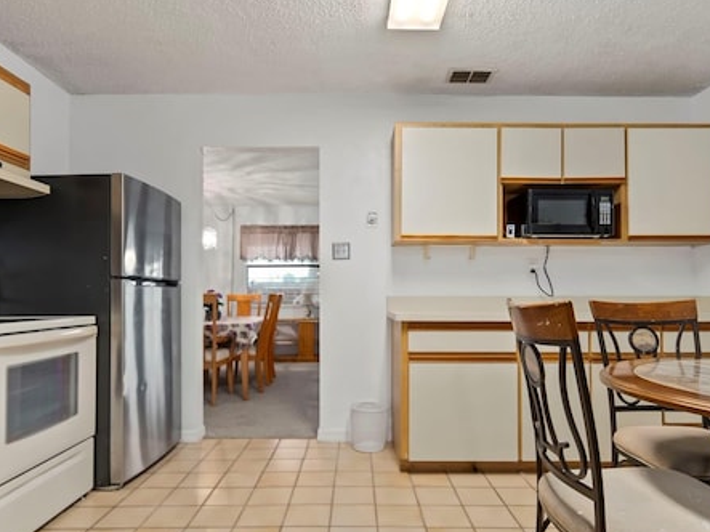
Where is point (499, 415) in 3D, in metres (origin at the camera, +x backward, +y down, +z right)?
(-2.79, 0.81, 0.77)

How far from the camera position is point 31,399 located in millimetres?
1928

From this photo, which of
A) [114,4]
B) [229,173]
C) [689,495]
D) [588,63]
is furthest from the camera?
[229,173]

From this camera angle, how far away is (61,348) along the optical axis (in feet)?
6.97

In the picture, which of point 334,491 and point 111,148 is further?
point 111,148

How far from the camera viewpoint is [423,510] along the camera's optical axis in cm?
230

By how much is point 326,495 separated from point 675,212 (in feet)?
8.41

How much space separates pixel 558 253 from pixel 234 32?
2.35 m

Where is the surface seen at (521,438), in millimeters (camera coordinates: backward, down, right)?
(-2777, 919, 878)

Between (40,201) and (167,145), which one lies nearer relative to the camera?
(40,201)

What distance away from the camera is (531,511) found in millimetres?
2306

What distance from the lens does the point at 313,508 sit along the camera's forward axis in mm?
2283

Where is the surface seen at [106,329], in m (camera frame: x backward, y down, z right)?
(-2.43, 0.31, -1.22)

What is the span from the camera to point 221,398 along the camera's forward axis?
457 cm

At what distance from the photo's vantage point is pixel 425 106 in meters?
3.41

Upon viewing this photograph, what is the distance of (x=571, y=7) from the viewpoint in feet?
7.96

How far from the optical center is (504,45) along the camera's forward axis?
2.77 m

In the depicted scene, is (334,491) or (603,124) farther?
(603,124)

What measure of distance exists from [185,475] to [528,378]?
2022 mm

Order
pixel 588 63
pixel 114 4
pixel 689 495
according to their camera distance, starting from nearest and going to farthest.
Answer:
pixel 689 495 < pixel 114 4 < pixel 588 63

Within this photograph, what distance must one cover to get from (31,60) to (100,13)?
30.3 inches

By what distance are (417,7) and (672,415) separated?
2.45 meters

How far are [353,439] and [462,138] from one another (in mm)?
1944
